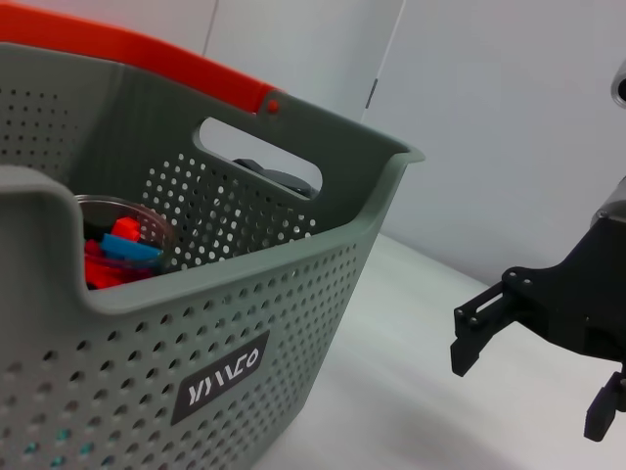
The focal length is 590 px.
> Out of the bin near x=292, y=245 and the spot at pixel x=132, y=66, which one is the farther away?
the spot at pixel x=132, y=66
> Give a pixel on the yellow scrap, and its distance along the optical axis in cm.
not in view
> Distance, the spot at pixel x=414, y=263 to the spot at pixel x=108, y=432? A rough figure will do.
about 64cm
